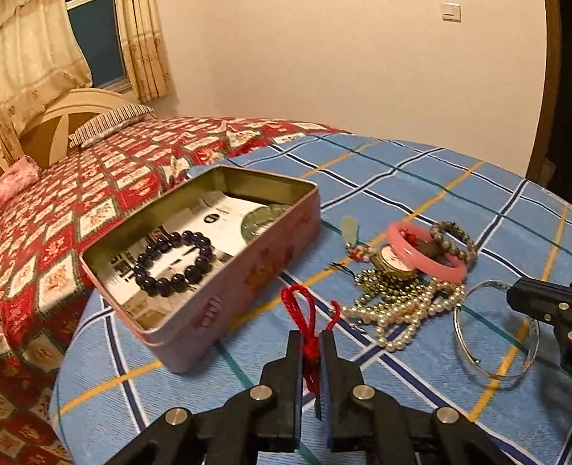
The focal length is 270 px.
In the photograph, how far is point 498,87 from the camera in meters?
0.769

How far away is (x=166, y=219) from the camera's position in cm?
28.8

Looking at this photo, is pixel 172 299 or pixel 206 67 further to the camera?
pixel 206 67

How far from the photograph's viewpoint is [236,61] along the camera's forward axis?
182.7 centimetres

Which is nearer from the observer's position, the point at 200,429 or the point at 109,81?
the point at 200,429

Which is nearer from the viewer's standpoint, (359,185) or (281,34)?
(359,185)

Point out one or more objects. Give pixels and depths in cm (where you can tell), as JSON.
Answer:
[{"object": "blue plaid bedsheet", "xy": [439, 211], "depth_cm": 26.9}, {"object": "red cord", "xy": [305, 313]}, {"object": "pink rectangular metal tin", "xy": [234, 273], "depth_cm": 17.8}, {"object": "cream floral curtains", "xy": [38, 50]}]

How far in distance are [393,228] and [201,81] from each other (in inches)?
98.59

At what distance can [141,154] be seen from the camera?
0.723 meters

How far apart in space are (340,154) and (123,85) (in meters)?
2.147

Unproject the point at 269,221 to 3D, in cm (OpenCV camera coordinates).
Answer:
(-1.7, -1.2, 28.3)

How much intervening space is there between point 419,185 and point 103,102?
7.320 feet

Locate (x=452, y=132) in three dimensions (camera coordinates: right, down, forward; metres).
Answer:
(0.756, -0.494, 1.050)

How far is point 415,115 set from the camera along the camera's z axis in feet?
3.774

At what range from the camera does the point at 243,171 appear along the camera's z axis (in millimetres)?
304

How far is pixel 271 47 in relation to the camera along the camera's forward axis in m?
1.530

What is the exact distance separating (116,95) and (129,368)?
2.245 metres

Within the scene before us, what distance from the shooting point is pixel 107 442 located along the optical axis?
0.107 metres
